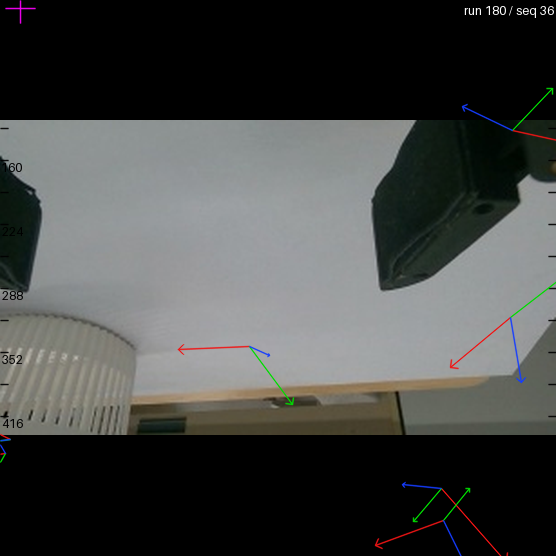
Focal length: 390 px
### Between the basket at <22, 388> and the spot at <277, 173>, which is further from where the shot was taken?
the basket at <22, 388>

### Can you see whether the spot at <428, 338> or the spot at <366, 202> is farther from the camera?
the spot at <428, 338>

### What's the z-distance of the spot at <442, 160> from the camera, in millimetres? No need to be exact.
~68 mm

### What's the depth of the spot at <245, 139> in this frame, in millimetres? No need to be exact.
~170 mm

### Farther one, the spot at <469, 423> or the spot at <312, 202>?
the spot at <469, 423>

